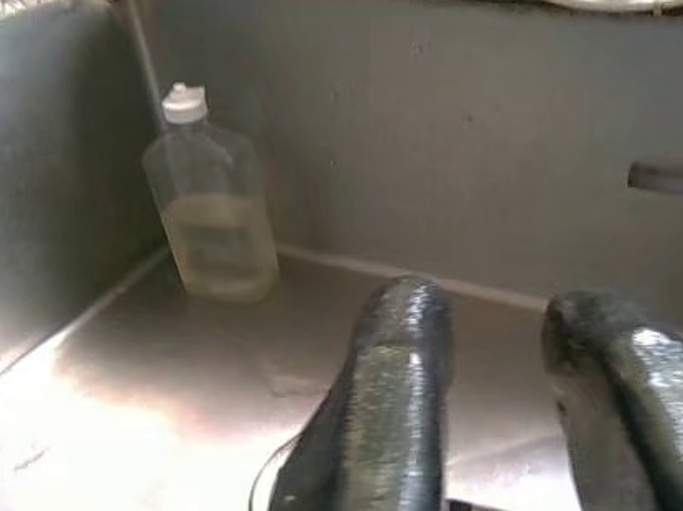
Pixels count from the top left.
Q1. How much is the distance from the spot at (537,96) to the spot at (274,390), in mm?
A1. about 265 mm

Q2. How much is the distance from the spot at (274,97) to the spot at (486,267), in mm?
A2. about 207 mm

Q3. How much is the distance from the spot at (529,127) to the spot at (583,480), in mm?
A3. about 382 mm

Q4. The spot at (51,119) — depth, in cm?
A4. about 47.6 cm

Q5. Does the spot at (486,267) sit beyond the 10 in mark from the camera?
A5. yep

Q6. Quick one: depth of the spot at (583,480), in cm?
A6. about 7.8 cm

